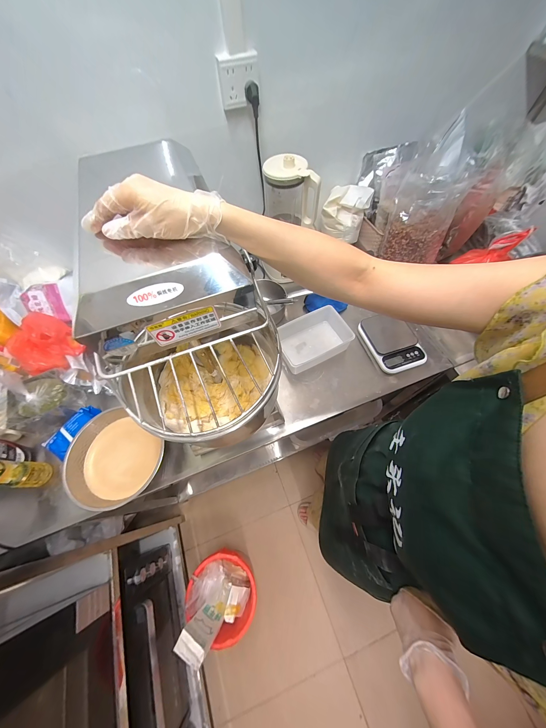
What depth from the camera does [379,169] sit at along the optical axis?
2.707 ft

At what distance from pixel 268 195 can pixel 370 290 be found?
57.5cm

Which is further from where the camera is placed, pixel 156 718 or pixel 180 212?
pixel 156 718

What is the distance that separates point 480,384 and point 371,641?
1.445m

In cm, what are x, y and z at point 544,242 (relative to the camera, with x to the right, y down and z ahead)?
(100.0, -44.8, 87.2)

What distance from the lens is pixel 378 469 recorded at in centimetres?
44.6

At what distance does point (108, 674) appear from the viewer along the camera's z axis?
610 mm

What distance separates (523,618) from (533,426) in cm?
13.9

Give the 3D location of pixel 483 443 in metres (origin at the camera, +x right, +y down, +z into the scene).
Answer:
(0.197, 0.074, 0.221)

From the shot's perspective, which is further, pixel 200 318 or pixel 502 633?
pixel 200 318

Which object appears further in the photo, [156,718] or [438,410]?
[156,718]

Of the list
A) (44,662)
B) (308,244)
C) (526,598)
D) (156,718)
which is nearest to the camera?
(526,598)

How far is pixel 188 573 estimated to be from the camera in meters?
1.130

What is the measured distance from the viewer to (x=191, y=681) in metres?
0.921

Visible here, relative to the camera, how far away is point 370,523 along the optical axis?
1.394 ft

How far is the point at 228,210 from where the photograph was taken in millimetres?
299

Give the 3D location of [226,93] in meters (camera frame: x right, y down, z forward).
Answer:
(-0.117, -0.673, 0.589)

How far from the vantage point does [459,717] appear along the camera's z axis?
0.848 ft

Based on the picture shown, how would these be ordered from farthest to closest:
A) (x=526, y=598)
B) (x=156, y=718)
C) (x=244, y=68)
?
(x=156, y=718) > (x=244, y=68) > (x=526, y=598)

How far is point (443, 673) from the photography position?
28.6 centimetres

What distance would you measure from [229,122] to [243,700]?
2071mm

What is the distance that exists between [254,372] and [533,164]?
1.336 meters

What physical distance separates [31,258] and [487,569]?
113.9 cm
